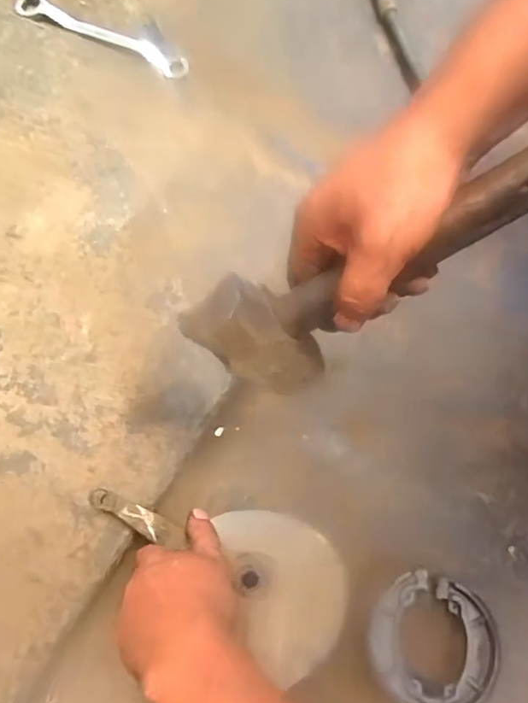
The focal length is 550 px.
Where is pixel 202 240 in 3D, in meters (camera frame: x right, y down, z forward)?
(-0.063, -0.115, 0.597)

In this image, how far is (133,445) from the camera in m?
0.518

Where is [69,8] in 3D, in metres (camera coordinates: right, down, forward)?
(-0.253, -0.446, 0.776)

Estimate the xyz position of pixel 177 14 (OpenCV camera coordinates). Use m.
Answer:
(-0.112, -0.442, 0.773)

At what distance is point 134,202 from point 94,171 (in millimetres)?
65

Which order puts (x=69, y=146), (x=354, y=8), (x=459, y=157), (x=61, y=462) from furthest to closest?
(x=354, y=8) > (x=69, y=146) > (x=61, y=462) > (x=459, y=157)

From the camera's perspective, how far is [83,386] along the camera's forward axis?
541mm

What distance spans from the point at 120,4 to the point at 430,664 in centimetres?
87.3

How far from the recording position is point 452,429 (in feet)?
1.816

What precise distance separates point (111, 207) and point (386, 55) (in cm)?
41.4

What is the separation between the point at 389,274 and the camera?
30.2 centimetres

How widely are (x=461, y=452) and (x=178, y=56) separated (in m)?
0.605

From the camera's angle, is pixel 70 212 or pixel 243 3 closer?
pixel 70 212

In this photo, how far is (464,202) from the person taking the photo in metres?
0.308

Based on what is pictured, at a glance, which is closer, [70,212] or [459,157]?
[459,157]

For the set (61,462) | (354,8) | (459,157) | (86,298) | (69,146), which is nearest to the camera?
(459,157)

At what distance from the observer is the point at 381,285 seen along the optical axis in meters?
0.303

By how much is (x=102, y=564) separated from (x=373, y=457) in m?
0.278

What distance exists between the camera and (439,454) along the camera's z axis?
1.796ft

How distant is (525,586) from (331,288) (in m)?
0.371

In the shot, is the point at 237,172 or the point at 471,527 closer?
the point at 471,527

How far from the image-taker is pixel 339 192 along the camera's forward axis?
306 mm

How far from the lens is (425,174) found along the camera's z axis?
28.9 cm
